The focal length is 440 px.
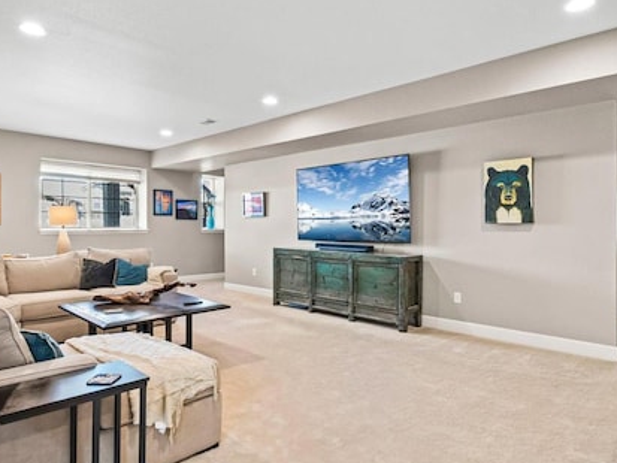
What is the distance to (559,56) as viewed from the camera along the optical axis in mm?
3435

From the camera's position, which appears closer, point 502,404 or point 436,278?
point 502,404

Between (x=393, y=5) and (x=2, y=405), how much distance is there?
9.45 feet

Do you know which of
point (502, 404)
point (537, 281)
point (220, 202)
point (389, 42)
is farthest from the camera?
point (220, 202)

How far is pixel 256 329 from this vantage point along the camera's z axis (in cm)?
474

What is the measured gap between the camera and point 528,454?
2.24 metres

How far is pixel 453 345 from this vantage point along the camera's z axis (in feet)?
13.9

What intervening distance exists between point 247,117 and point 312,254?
6.34 ft

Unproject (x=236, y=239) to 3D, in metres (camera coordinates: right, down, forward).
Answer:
(-1.24, 0.14, 7.53)

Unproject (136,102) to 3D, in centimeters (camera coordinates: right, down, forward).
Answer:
(-193, -145, 490)

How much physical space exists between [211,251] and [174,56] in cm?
582

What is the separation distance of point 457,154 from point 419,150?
468 millimetres

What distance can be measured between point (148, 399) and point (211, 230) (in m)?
7.28

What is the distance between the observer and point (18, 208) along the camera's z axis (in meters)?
6.37

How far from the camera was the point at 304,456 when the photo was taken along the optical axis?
217cm

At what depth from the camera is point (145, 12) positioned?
288 centimetres

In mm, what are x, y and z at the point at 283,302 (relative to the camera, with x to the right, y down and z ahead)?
(-367, 993, 6183)

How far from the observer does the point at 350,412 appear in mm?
2685

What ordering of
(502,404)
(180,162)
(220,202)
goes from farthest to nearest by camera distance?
(220,202) > (180,162) > (502,404)

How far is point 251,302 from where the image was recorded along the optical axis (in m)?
6.39

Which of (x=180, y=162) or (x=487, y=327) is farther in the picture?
(x=180, y=162)

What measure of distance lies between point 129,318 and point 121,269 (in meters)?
1.83

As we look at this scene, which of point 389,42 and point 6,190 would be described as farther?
point 6,190
